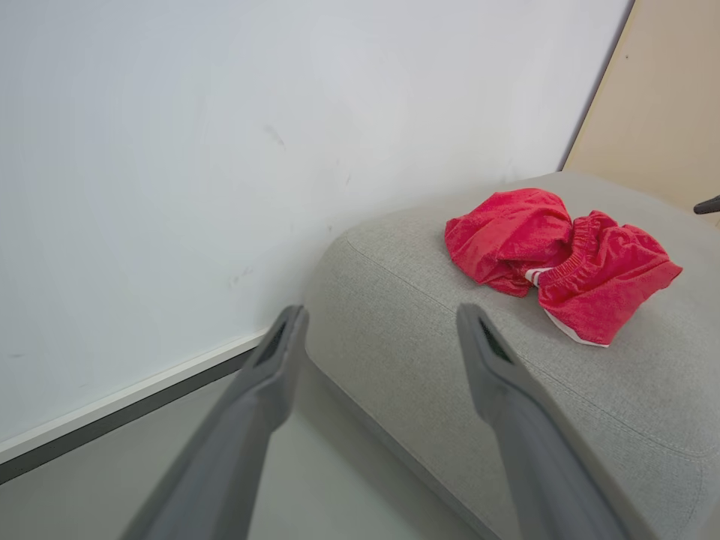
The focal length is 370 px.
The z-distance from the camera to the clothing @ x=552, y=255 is 42.2 cm.
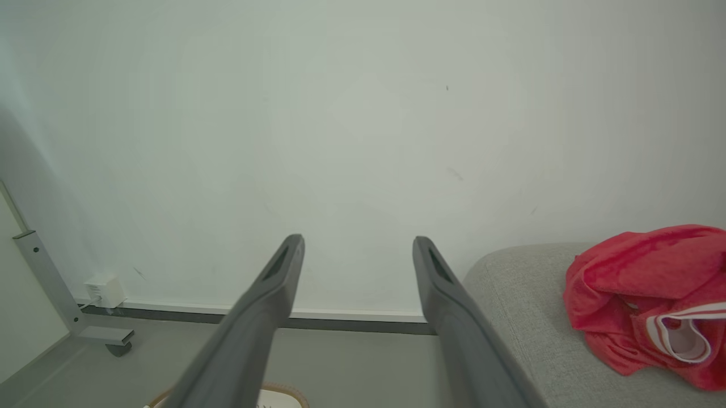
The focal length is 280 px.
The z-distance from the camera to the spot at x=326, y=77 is 51.1 cm.
